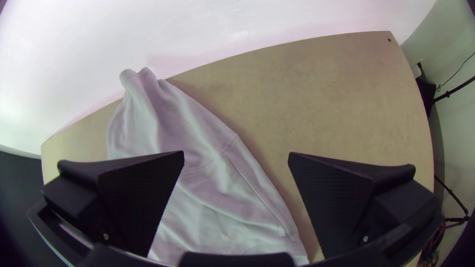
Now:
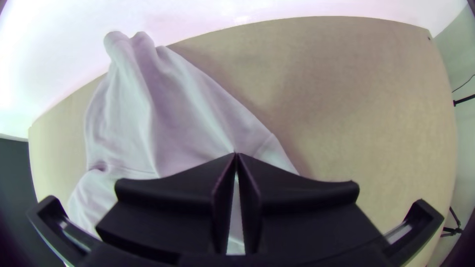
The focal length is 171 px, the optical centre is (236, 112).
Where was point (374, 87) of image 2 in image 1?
[316, 95]
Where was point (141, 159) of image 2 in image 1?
hidden
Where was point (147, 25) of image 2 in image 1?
[148, 62]
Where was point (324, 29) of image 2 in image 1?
[274, 56]
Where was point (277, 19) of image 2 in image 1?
[240, 53]
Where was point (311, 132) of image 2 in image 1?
[263, 133]
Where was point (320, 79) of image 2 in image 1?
[269, 95]
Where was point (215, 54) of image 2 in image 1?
[198, 84]
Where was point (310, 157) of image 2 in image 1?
[263, 150]
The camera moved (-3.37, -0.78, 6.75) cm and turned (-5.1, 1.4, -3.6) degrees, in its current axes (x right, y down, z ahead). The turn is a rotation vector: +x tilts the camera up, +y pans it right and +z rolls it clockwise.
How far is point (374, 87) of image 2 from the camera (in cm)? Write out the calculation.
Match in image 1: (316, 95)
Lens distortion: too large to triangulate
Depth: about 11.6 cm
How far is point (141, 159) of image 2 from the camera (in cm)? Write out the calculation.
Match in image 1: hidden, so can't triangulate
Depth: about 13.1 cm
